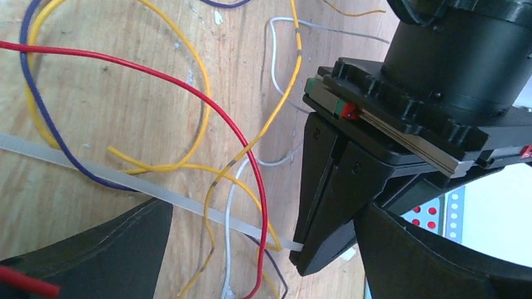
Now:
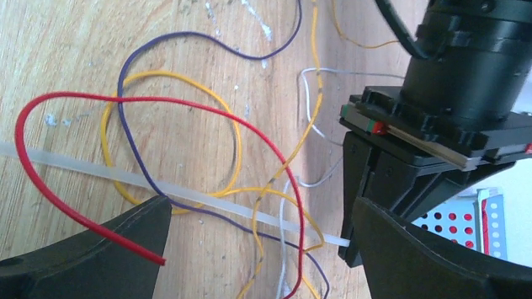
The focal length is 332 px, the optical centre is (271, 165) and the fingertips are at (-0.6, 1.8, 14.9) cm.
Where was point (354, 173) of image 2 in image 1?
[315, 165]
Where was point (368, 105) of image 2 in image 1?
[339, 81]
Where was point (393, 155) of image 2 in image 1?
[363, 147]
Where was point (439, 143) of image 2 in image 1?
[423, 138]
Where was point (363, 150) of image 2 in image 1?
[327, 137]
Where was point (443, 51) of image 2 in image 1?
[441, 15]
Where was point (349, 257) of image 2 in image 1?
[302, 263]
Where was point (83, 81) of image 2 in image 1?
out of view
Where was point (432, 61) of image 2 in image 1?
[425, 29]
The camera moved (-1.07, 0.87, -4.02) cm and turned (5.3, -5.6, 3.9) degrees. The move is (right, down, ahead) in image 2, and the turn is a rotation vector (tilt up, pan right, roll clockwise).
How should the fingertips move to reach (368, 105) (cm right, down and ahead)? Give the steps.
Same point in image 1: (339, 81)
Lens distortion: small
Without the rotation = (339, 81) rotated by (-5.3, 5.6, -3.9) degrees = (367, 106)
Shift in x = 367 - 368 = -1 px, too small to triangulate
Depth ≈ 18.4 cm
Right of the camera = (x - centre x) · depth / focal length = (368 - 271) · 18.4 / 332 = 5.4 cm
Down from the camera = (y - centre y) · depth / focal length = (105 - 165) · 18.4 / 332 = -3.3 cm
From the fingertips = (right, down, depth) - fingertips = (5.4, -3.3, 18.4) - (-0.6, 1.8, 14.9) = (6.0, -5.1, 3.5) cm
Between the fingers? no
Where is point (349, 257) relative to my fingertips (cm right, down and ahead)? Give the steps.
Same point in image 1: (302, 263)
Lens distortion: small
Without the rotation = (302, 263) rotated by (-5.3, 5.6, -3.9) degrees = (345, 296)
Shift in y = 296 - 257 = 39 px
Pixels from centre = 296 - 165 = 131 px
Depth = (focal length · move down - pixels from centre · move ahead) / shift = (332 · 0.87 - 131 · (-4.02)) / 39 = (288.84 - (-526.62)) / 39 = 815.46 / 39 = 20.9 cm
Right of the camera = (x - centre x) · depth / focal length = (349 - 271) · 20.9 / 332 = 4.9 cm
Down from the camera = (y - centre y) · depth / focal length = (257 - 165) · 20.9 / 332 = 5.8 cm
From the fingertips = (right, down, depth) - fingertips = (4.9, 5.8, 20.9) - (-0.6, 1.8, 14.9) = (5.5, 4.0, 6.0) cm
Between the fingers? no
